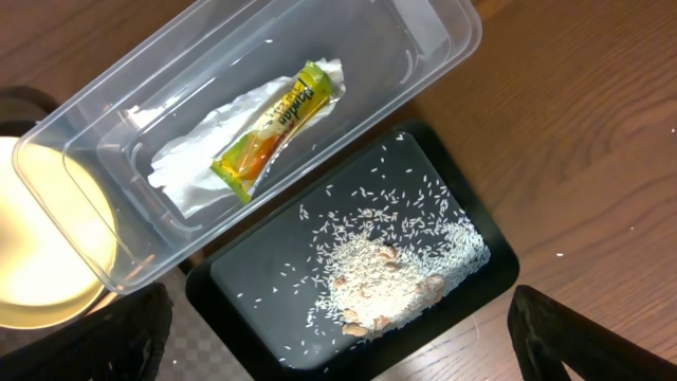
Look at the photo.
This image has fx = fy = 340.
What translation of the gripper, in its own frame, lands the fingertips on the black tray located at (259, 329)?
3.2 in left; 8.4 in down; 7.6 in forward
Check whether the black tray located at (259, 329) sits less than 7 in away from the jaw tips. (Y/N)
N
